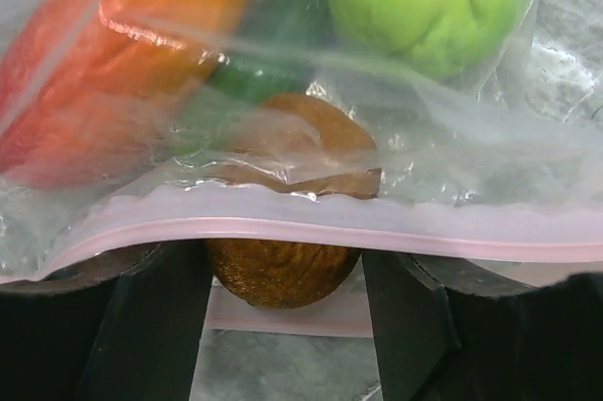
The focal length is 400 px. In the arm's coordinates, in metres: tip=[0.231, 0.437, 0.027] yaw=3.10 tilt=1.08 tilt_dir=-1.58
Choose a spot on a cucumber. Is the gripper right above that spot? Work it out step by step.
Cucumber: pixel (291, 17)
Going straight down, the gripper lands at: (289, 203)
Gap right in the image ≈ 0.000 m
Gap up in the image ≈ 0.076 m
Image right, in the arm's axes = (cos(yaw), sin(yaw)) = (cos(3.10), sin(3.10)) = (-0.999, 0.042)
Image up, in the arm's axes = (-sin(yaw), cos(yaw)) = (-0.042, -0.999)
Move = gap right × image right + gap up × image up = 0.000 × (-0.999, 0.042) + 0.076 × (-0.042, -0.999) = (-0.003, -0.076) m
New position = tip + move = (0.231, 0.437) + (-0.003, -0.076) = (0.228, 0.361) m
Length of the move = √((-0.003)² + (-0.076)²) = 0.076 m
Lined up (within 0.02 m)? 0.076 ≥ 0.02, so no
